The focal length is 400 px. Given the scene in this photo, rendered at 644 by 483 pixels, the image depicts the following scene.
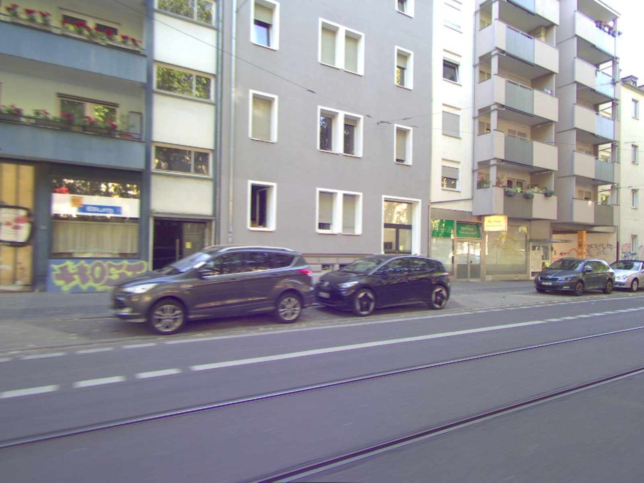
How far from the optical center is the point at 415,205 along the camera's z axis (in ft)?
64.7

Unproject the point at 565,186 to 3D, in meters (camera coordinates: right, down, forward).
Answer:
(15.21, -3.26, 24.96)

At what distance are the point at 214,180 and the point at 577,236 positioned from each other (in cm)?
2580

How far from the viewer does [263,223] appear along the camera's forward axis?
16.6 m

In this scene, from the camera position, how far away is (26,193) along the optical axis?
1172 centimetres

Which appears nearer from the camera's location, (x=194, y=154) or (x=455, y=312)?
(x=455, y=312)

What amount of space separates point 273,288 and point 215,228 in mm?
6405

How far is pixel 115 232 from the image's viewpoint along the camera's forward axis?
521 inches

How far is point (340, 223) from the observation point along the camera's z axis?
17660 mm

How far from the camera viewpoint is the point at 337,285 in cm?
1015

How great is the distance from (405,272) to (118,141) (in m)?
9.60

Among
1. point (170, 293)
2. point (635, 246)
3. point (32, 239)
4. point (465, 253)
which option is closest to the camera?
point (170, 293)

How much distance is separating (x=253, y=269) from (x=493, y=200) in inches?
631

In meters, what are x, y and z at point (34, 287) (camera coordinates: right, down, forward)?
(-8.57, 1.32, 11.74)

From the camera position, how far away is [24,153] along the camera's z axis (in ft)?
37.1

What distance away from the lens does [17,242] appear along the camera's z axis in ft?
38.0

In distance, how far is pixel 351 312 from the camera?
10231 millimetres

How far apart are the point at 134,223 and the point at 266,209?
15.8 feet

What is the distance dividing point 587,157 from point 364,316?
23.3m

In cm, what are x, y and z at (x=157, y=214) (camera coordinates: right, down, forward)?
(-565, -89, 1360)

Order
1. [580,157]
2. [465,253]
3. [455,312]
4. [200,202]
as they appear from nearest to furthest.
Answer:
[455,312] → [200,202] → [465,253] → [580,157]

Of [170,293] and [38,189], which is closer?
[170,293]

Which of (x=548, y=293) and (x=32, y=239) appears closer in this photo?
(x=32, y=239)
